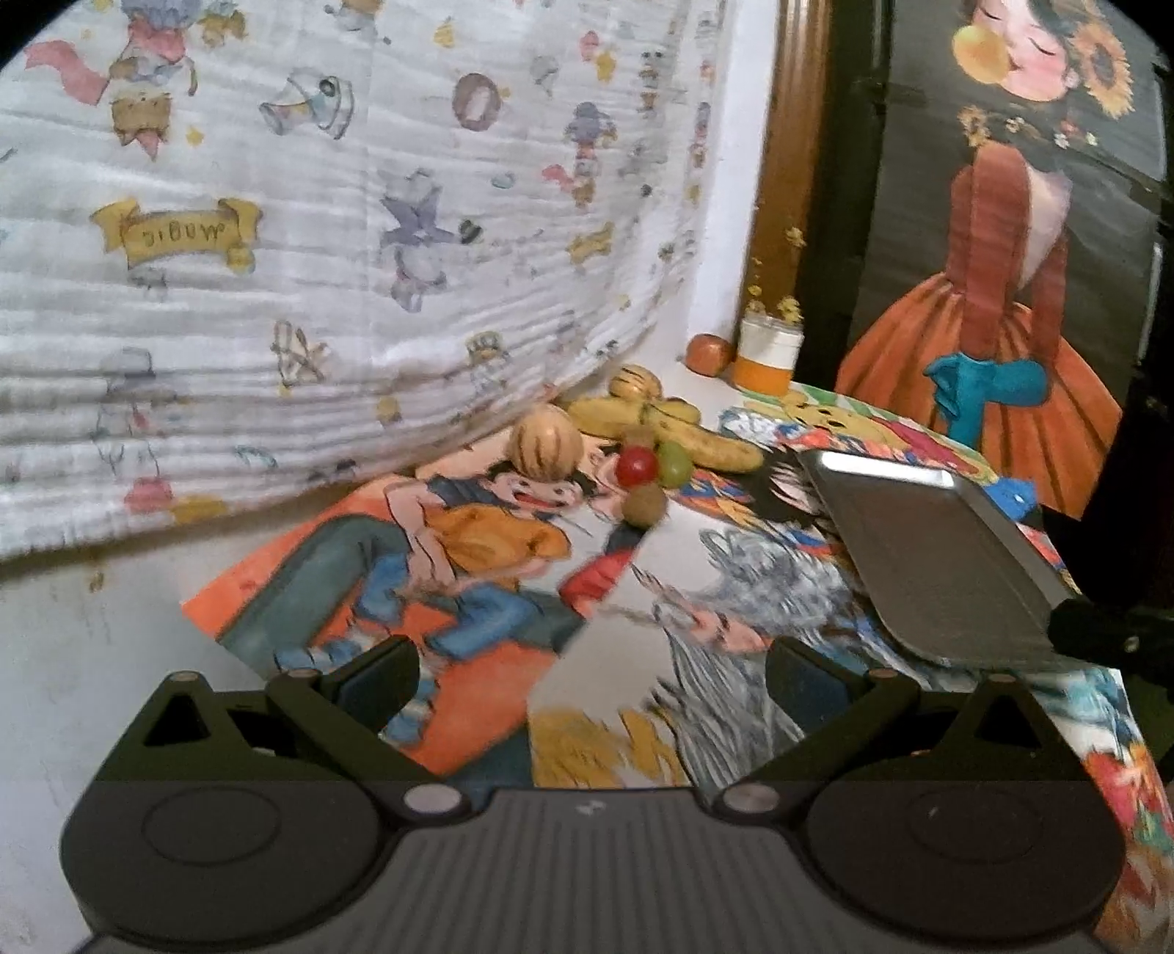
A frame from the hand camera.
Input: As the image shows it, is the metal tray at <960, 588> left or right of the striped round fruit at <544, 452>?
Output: Right.
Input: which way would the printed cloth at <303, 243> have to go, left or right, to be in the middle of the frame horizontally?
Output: Right.
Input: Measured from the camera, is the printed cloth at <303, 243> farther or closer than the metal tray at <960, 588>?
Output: Closer.
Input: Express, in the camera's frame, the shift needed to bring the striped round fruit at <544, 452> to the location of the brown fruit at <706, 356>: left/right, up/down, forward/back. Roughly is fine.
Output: Right 19 cm, up 17 cm, forward 37 cm.
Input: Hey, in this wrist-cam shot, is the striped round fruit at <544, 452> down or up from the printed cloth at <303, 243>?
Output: Down.
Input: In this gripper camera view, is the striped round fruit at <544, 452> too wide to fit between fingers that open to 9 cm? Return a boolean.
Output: False
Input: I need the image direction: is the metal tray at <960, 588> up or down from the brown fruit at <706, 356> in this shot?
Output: Down.
